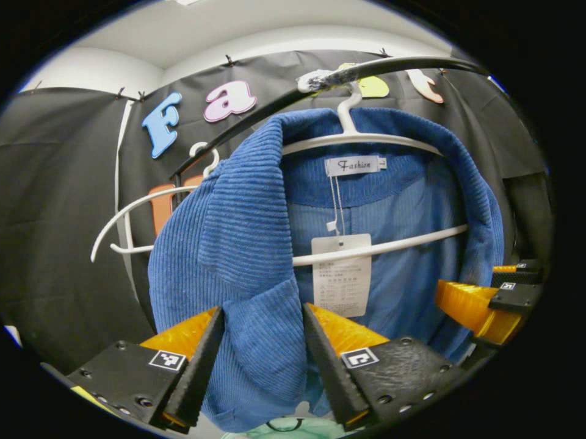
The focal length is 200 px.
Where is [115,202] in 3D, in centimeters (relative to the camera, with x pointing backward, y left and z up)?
(-56.5, 73.9, 8.8)

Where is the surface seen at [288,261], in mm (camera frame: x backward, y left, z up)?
(-105, 2, -26)

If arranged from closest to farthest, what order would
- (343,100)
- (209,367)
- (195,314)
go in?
1. (209,367)
2. (195,314)
3. (343,100)

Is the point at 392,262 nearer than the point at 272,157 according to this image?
No

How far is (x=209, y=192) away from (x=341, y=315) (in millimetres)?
162

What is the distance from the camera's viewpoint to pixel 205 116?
0.587m

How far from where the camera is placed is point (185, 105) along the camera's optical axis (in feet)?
1.939

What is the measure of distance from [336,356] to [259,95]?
77.6 centimetres

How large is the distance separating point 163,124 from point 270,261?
0.861 meters

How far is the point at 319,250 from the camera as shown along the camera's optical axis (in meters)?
0.147

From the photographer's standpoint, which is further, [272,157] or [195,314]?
[195,314]

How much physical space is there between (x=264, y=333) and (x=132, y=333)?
2.823 feet

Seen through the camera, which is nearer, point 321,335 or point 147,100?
point 321,335

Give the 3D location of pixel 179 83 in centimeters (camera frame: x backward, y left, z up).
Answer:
(-59.1, 49.6, 75.2)

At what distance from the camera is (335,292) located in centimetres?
15.2

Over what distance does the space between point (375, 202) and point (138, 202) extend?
0.262 m

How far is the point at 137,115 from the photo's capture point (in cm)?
59.8

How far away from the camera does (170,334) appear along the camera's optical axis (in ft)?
0.243

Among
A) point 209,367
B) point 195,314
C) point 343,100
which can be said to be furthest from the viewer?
point 343,100

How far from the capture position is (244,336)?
104 mm

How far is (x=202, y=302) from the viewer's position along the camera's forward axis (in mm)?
126

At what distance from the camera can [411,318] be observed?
154 mm

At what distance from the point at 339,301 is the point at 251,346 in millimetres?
86
